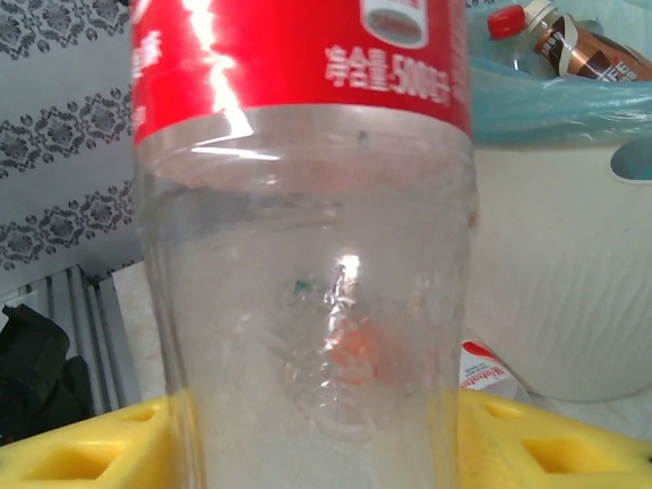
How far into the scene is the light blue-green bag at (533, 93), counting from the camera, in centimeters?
25 cm
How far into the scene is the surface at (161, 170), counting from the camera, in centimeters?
8 cm
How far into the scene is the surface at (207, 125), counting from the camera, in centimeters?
7 cm
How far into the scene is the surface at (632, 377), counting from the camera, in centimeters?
38 cm
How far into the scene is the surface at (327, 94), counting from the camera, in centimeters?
7 cm
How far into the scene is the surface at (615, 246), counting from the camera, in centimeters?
28 cm
